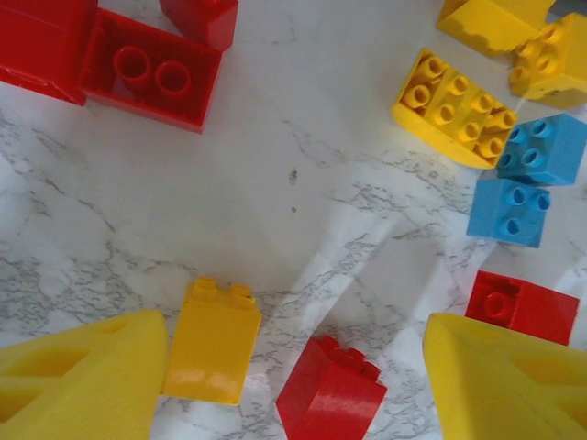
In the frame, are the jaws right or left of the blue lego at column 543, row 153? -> Left.
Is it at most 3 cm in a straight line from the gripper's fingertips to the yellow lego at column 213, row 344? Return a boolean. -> False
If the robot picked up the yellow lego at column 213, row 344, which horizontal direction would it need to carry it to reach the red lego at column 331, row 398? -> Right.
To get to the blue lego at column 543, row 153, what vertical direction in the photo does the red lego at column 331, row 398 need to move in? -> Up.
